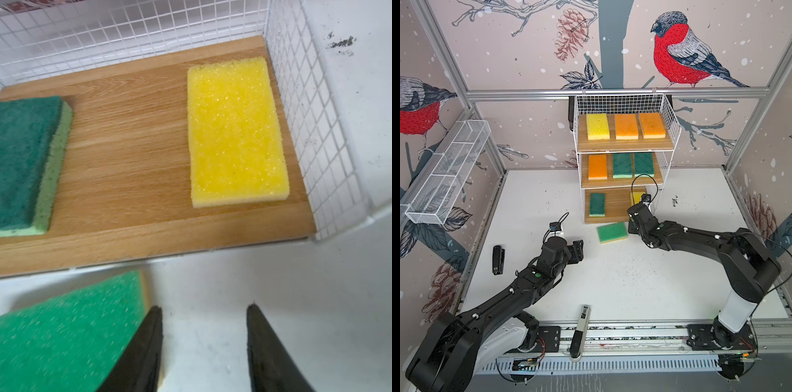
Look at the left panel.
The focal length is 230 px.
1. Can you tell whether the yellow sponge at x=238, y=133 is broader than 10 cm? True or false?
False
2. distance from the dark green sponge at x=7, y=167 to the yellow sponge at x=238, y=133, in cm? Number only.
19.0
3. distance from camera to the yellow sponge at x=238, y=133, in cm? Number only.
17.2
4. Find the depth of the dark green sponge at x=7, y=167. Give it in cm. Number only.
18.7
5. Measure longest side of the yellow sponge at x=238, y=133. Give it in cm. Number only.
11.8
